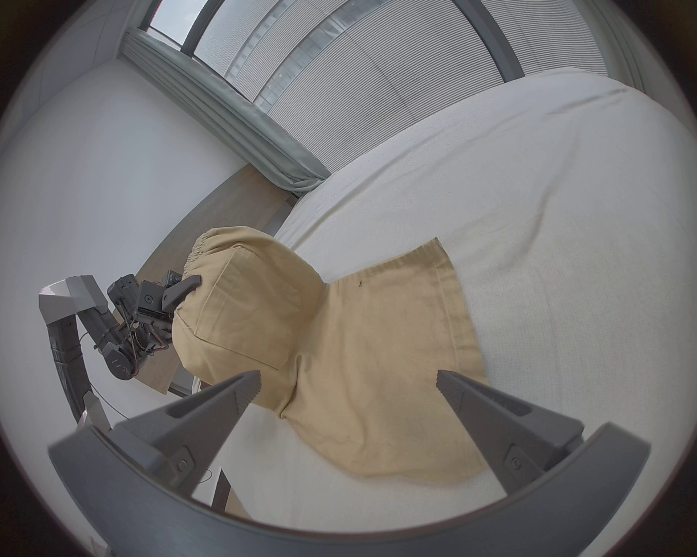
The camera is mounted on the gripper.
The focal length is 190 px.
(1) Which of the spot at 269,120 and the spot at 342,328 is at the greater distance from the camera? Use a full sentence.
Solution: Of the spot at 269,120 and the spot at 342,328, the one sitting further away is the spot at 269,120.
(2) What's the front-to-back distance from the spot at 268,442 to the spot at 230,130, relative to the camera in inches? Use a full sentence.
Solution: Taking the spot at 268,442 as the reference, the spot at 230,130 is farther away by 26.9 inches.
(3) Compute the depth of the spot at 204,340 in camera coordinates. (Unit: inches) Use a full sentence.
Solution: The depth of the spot at 204,340 is 6.2 inches.
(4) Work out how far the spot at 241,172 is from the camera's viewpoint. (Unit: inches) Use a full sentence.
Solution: The distance from the camera to the spot at 241,172 is 42.1 inches.
